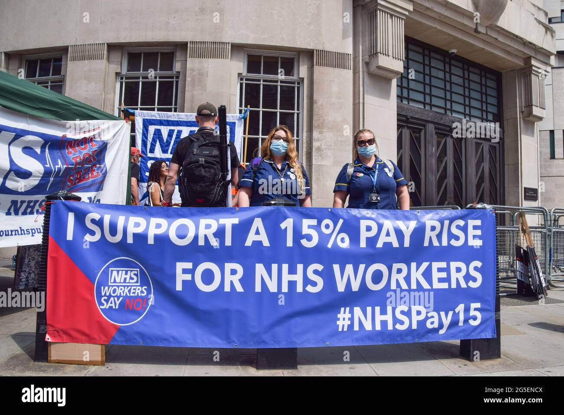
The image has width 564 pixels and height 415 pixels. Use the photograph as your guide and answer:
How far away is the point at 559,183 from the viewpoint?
15711 mm

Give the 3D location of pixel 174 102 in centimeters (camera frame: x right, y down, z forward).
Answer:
(-242, -235, 909)

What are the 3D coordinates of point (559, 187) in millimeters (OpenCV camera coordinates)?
(10728, -781, 15672)

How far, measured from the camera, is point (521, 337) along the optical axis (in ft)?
14.7

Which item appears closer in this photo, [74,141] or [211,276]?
[211,276]

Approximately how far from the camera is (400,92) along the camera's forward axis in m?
11.1

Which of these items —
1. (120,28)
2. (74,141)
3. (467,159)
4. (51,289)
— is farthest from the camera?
(467,159)

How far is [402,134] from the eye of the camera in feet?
36.0

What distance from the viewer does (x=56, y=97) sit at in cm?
511

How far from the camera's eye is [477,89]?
1322cm

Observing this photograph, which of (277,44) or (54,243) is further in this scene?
(277,44)

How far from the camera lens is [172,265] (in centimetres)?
342

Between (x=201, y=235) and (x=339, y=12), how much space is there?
7.81 metres

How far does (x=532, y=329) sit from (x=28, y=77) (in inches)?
449

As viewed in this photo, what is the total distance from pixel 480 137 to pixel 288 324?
476 inches

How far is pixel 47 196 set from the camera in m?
3.53

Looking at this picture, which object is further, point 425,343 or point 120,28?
point 120,28

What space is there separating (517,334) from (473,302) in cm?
134

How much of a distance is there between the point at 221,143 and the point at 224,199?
1.86ft

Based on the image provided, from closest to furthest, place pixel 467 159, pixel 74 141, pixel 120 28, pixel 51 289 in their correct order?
pixel 51 289 → pixel 74 141 → pixel 120 28 → pixel 467 159

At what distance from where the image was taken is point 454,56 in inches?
490

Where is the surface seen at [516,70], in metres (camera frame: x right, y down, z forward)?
(7.84, -4.58, 13.53)

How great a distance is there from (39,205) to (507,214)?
44.7 feet
